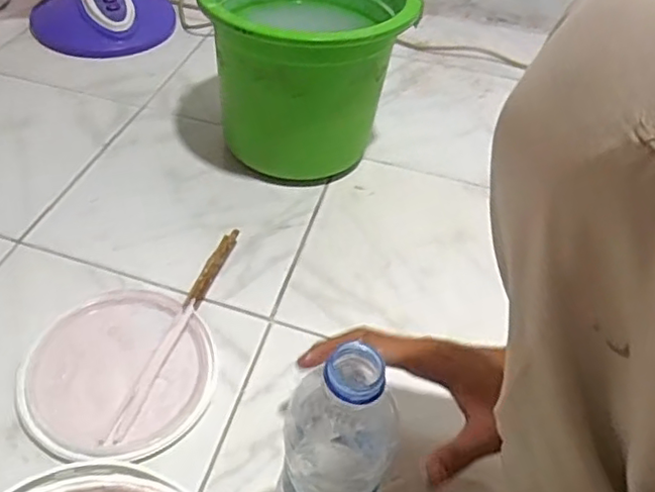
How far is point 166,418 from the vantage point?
0.552 meters

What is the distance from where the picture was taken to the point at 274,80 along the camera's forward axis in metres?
0.666

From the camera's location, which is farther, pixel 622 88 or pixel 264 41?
pixel 264 41

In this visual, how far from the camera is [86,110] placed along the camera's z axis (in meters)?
0.876

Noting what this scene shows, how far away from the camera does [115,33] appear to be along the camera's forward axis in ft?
3.224

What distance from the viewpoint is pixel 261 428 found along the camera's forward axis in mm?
564

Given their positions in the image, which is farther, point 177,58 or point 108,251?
point 177,58

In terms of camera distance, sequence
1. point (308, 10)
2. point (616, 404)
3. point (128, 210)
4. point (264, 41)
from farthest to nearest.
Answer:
point (308, 10) → point (128, 210) → point (264, 41) → point (616, 404)

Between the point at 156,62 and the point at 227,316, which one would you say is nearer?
the point at 227,316

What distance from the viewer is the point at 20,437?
521 millimetres

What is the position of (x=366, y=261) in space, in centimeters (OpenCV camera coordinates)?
(4.2, 1.5, 72.0)

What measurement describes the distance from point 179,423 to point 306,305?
0.596 feet

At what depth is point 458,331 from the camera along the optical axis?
69.8 cm

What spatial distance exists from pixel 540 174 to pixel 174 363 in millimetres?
462

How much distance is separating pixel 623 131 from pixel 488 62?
0.986 metres

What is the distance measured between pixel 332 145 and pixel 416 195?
5.02 inches

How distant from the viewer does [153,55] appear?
987 mm

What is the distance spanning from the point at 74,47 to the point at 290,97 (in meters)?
0.506

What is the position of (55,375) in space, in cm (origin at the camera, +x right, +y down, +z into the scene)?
(-25.3, 12.0, 56.8)

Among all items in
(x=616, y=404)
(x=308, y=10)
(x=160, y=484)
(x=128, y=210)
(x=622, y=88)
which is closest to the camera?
(x=622, y=88)

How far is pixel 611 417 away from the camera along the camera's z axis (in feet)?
0.858

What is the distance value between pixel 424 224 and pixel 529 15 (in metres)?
0.646

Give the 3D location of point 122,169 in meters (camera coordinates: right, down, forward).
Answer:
(-0.263, -0.098, 0.772)
